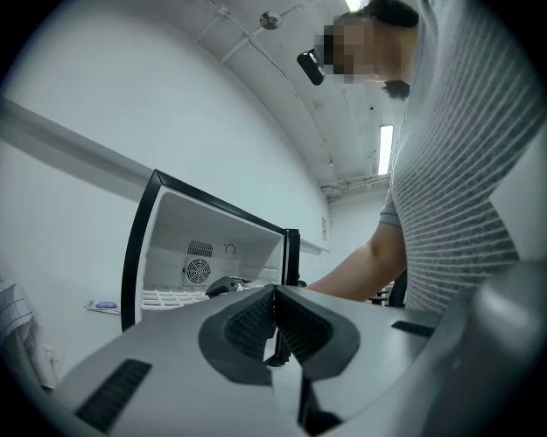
Input: What's the camera's distance to the spot at pixel 348,149?
Output: 2.27 m
Input: What's the camera's distance to the spot at pixel 159,281?
Output: 0.28 m
Input: What's the camera's distance to the spot at pixel 329,207?
Output: 3.72 m
